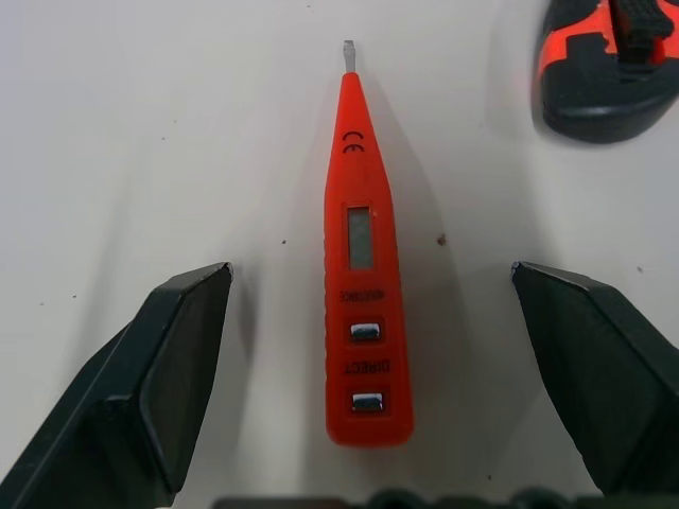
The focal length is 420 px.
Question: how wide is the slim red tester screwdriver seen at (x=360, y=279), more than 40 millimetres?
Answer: no

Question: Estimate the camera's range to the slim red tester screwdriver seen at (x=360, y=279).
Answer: 8.6 centimetres, roughly.

